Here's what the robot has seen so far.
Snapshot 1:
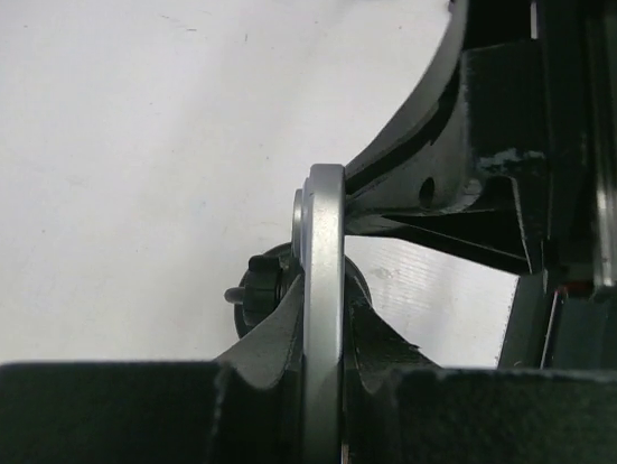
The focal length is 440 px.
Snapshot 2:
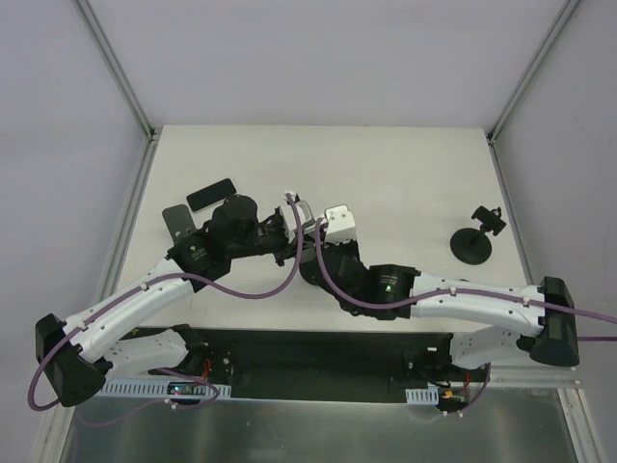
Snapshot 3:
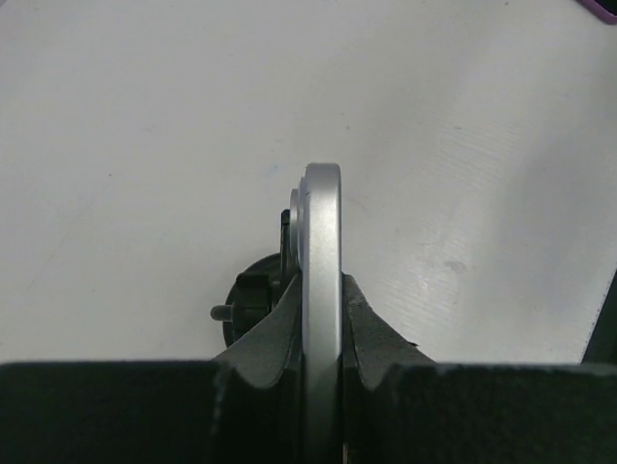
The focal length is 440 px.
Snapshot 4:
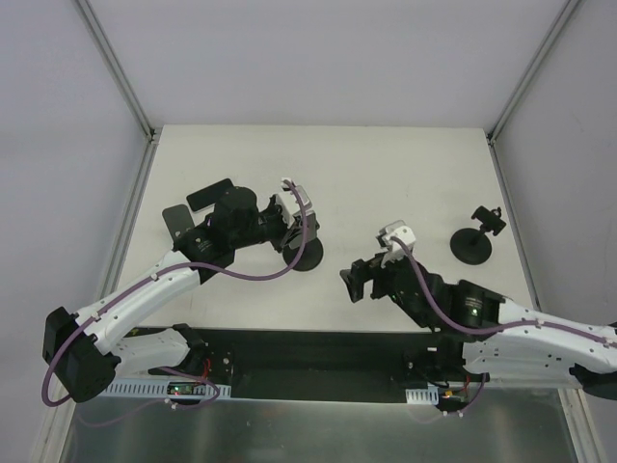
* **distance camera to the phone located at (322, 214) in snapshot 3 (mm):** 102
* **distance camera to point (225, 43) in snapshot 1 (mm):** 486
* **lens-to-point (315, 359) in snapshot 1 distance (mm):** 90
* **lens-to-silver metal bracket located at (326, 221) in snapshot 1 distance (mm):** 102
